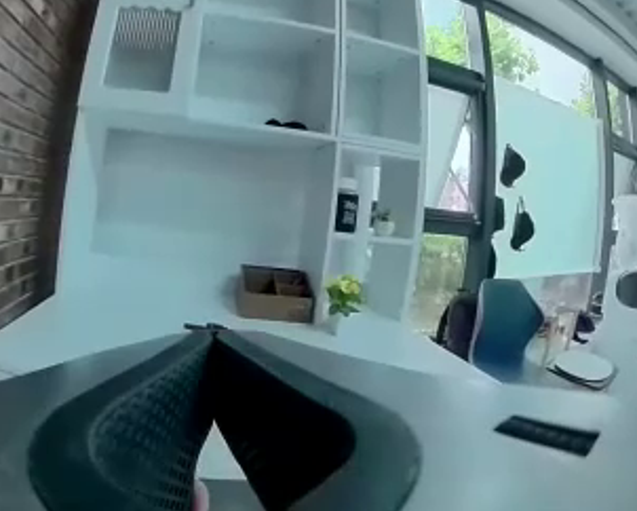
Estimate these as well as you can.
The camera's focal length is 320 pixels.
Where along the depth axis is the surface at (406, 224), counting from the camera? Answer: ~995 mm
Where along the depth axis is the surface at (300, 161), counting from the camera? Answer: ~1119 mm
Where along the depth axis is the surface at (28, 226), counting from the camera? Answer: ~624 mm
